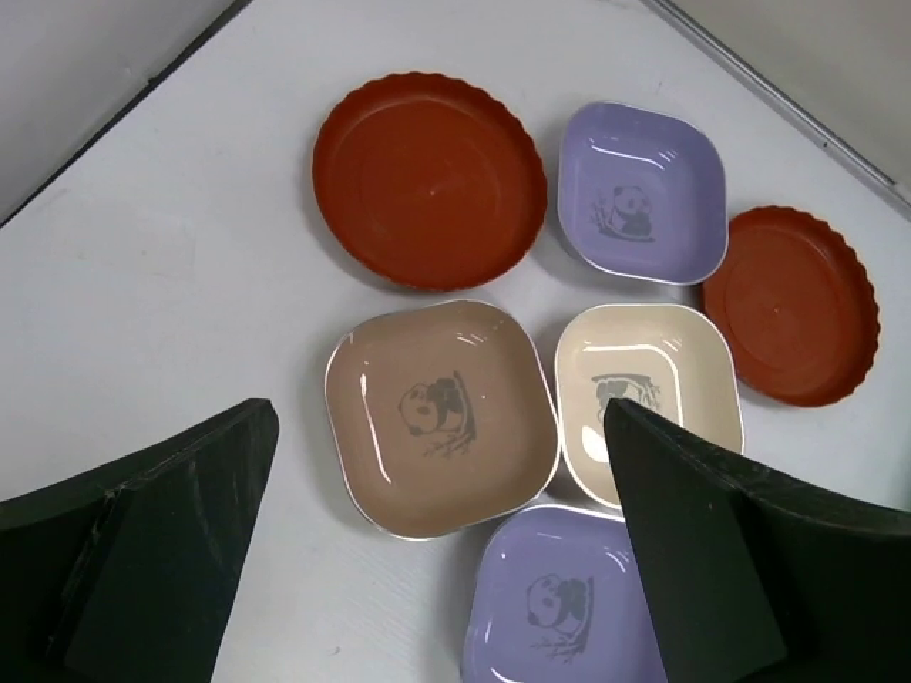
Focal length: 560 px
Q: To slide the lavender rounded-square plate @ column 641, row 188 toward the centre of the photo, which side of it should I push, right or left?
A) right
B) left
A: A
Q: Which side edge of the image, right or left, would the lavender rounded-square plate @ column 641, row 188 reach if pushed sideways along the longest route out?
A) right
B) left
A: B
